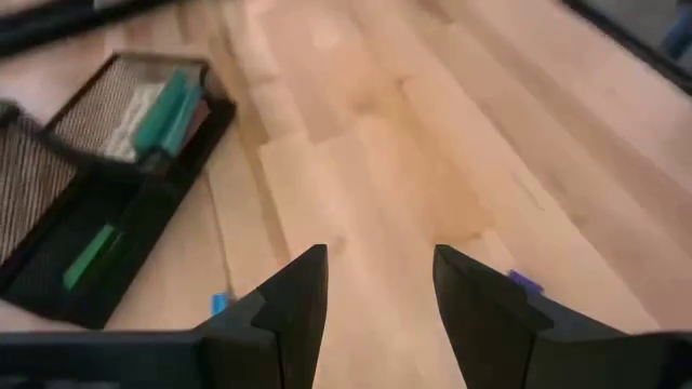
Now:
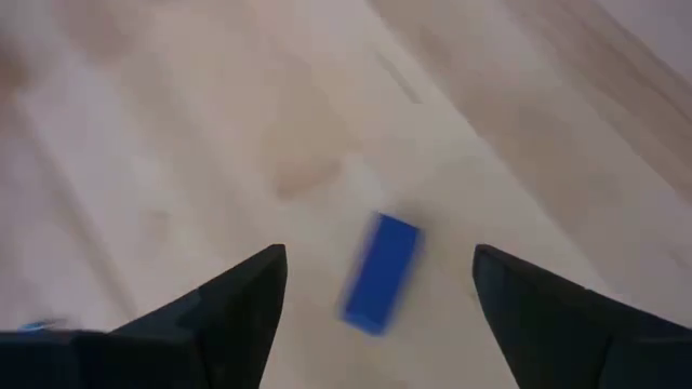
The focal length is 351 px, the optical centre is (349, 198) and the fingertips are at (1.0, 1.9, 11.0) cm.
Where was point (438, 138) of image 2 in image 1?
[556, 235]
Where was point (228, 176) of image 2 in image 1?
[396, 224]
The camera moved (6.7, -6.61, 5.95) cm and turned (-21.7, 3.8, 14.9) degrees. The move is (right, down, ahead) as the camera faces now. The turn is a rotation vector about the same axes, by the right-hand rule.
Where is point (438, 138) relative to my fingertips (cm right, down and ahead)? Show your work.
Match in image 1: (556, 235)
Lens distortion: small
With the camera's turn undone = (556, 235) rotated by (21.7, -3.8, -14.9) degrees = (522, 48)
Disparity in y = 48 − 138 = -90 px
Pixels from centre = 48 − 198 = -150 px
Depth = (focal length × move down − pixels from centre × move ahead) ÷ disparity = (351 × (-6.61) − (-150) × 5.95) ÷ (-90) = (-2320.11 − (-892.5)) ÷ (-90) = -1427.61 ÷ (-90) = 15.9 cm
Right of the camera = (x − centre x) × depth ÷ focal length = (438 − 349) × 15.9 ÷ 351 = 4.0 cm
Down from the camera = (y − centre y) × depth ÷ focal length = (138 − 198) × 15.9 ÷ 351 = -2.7 cm
Offset = (right, down, depth) − fingertips = (4.0, -2.7, 15.9) − (1.0, 1.9, 11.0) = (3.0, -4.6, 4.9) cm
Would closing now pinch that exact spot? no
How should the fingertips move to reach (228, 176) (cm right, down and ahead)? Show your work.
Match in image 1: (396, 224)
Lens distortion: small
With the camera's turn undone = (396, 224) rotated by (21.7, -3.8, -14.9) degrees = (362, 79)
Disparity in x = 362 − 228 = 134 px
Pixels from centre = 362 − 349 = 13 px
Depth = (focal length × move right − pixels from centre × move ahead) ÷ disparity = (351 × 6.7 − 13 × 5.95) ÷ 134 = (2351.7 − 77.35) ÷ 134 = 2274.35 ÷ 134 = 17.0 cm
Right of the camera = (x − centre x) × depth ÷ focal length = (228 − 349) × 17.0 ÷ 351 = -5.9 cm
Down from the camera = (y − centre y) × depth ÷ focal length = (176 − 198) × 17.0 ÷ 351 = -1.1 cm
Offset = (right, down, depth) − fingertips = (-5.9, -1.1, 17.0) − (1.0, 1.9, 11.0) = (-6.9, -3.0, 6.0) cm
Would closing now pinch that exact spot? no
